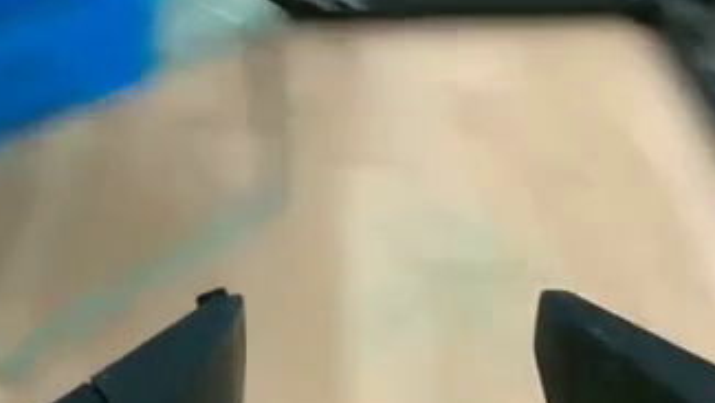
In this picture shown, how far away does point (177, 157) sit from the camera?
56.3 centimetres

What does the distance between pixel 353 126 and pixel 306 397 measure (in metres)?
0.26

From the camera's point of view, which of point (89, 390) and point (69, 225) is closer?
point (89, 390)

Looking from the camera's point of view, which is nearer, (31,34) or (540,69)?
(31,34)

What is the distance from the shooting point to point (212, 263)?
48.0 cm

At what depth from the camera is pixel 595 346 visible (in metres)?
0.09

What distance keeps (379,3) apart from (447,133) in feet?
0.64

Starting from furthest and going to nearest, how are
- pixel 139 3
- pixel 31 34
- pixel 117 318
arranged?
1. pixel 117 318
2. pixel 139 3
3. pixel 31 34

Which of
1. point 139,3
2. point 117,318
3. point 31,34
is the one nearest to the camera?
point 31,34

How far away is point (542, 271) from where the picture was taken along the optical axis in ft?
1.58

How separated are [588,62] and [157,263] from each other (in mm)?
436

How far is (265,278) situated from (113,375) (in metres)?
0.40

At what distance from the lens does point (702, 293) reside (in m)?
0.47

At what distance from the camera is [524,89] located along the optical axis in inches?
25.11

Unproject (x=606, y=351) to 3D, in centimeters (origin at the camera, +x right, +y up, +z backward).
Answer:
(2.9, -1.8, -8.5)

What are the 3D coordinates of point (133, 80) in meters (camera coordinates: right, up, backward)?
(-0.107, 0.058, -0.332)

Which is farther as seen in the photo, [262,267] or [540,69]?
[540,69]

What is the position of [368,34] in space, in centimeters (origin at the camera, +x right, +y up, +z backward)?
(0.9, 16.6, -70.8)

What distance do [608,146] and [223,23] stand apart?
0.33 metres

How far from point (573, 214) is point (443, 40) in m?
0.25

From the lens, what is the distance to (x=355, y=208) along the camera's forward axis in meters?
0.52

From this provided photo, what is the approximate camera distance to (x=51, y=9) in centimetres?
37.9

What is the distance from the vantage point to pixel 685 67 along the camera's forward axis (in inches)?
26.15
